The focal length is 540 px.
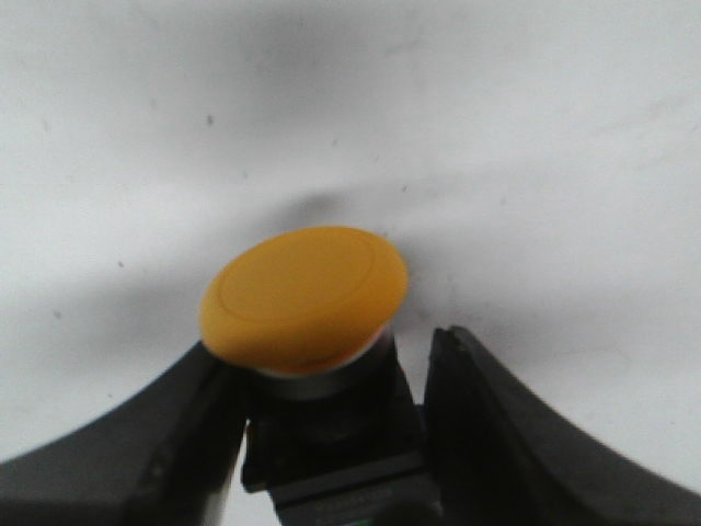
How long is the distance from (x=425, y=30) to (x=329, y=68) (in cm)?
2.7

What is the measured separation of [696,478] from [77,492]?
0.204m

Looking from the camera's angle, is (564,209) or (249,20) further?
(564,209)

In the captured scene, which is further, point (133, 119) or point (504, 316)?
point (504, 316)

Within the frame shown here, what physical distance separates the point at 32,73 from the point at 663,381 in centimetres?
20.3

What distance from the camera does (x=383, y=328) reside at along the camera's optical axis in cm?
10.1

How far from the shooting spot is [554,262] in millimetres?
161

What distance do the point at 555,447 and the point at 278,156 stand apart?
0.098 meters

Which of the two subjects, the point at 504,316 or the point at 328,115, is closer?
the point at 328,115

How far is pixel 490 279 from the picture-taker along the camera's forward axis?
16.0 centimetres

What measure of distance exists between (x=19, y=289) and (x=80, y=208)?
1.11 inches

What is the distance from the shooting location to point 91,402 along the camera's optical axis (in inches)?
6.11

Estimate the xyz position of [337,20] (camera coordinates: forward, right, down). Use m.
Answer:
(0.135, -0.003, -0.055)

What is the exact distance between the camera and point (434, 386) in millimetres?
115

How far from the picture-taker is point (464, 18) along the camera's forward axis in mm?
138

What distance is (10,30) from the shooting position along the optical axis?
127mm

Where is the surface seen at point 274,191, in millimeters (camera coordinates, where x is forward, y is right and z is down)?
(146, -21, -13)

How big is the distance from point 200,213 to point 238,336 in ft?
0.212

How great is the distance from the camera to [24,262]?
0.143 m

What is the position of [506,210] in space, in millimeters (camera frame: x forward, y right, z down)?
(155, 45, -8)

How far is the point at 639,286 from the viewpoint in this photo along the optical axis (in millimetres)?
166
